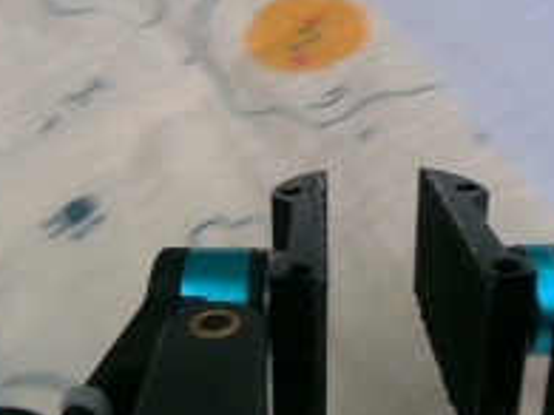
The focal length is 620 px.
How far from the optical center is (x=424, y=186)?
0.108m

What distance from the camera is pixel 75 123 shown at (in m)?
0.205

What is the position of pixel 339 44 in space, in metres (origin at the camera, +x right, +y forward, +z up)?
(0.021, 0.200, 0.053)

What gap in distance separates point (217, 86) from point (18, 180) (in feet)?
0.226

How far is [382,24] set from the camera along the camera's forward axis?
7.98 inches

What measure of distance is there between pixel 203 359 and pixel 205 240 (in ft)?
0.361

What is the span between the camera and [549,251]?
8.1 centimetres

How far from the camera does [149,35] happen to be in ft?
0.728

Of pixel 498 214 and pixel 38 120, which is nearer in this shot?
pixel 498 214

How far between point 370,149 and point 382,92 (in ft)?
0.072

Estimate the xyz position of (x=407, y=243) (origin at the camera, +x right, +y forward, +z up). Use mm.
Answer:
(34, 159, -9)

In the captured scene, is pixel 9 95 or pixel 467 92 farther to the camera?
pixel 9 95

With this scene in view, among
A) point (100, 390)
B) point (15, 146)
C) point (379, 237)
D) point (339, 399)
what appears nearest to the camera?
point (100, 390)

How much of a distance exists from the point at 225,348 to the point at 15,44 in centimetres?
20.5

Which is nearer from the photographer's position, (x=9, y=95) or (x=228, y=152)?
(x=228, y=152)

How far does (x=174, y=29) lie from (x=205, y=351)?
17.8 cm

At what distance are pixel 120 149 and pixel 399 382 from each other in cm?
11.1

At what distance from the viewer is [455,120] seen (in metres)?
0.176

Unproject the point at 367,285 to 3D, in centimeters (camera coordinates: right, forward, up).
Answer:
(2.3, 15.4, -1.9)

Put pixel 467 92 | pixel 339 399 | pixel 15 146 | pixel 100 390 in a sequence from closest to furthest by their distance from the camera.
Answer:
pixel 100 390
pixel 339 399
pixel 467 92
pixel 15 146

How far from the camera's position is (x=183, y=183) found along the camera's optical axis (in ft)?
0.605

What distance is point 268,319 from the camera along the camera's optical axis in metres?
0.076

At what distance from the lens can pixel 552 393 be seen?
0.229 feet
